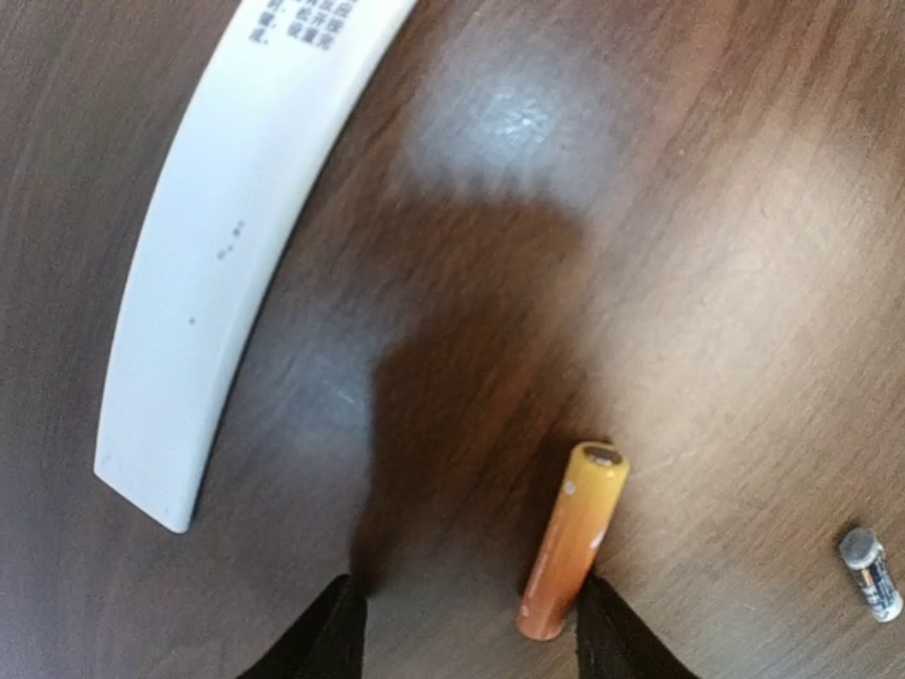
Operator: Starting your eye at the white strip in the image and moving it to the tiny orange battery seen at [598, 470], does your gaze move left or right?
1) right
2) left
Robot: 1
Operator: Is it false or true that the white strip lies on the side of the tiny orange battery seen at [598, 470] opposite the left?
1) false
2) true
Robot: 1
